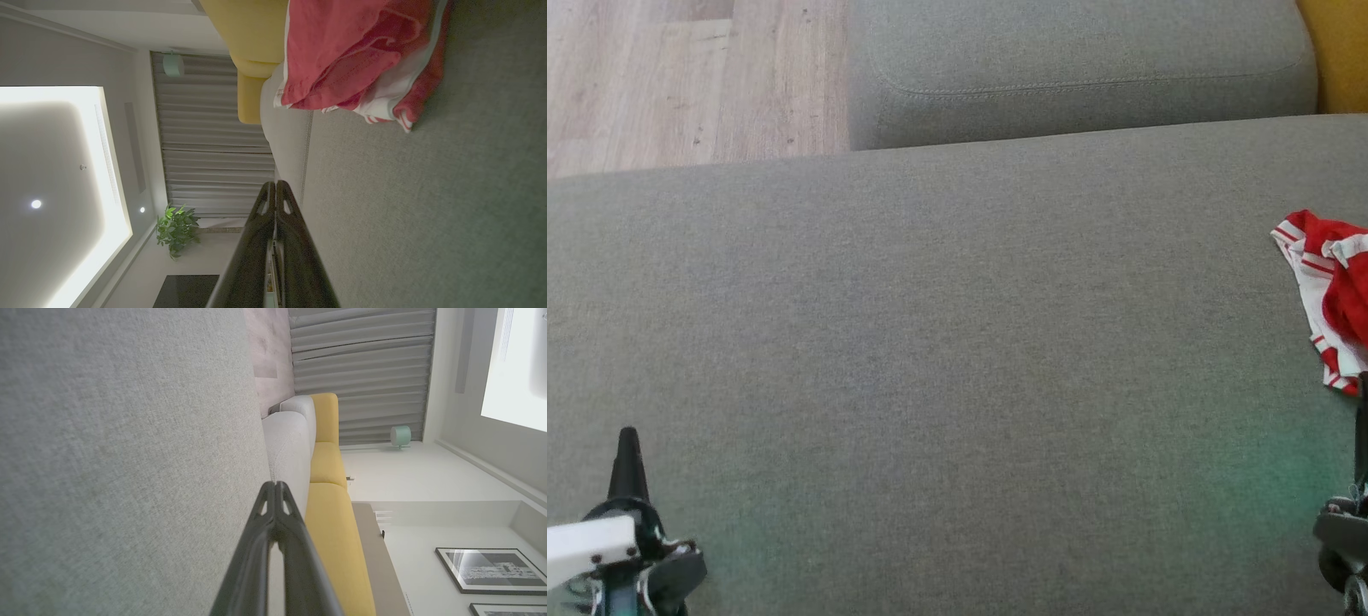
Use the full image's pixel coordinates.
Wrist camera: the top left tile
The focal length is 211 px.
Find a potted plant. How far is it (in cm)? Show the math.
Location: (177, 228)
Edge pixels: (157, 243), (193, 215)
Span in pixels = √((193 - 157)² + (243 - 215)²) = 46 px
Real span ≈ 69.9 cm
Distance = focal length · real span / span in pixels = 211 · 69.9 / 46 = 320.6 cm
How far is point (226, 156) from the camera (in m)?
3.836
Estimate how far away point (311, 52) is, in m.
0.162
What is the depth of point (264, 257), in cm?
6.9
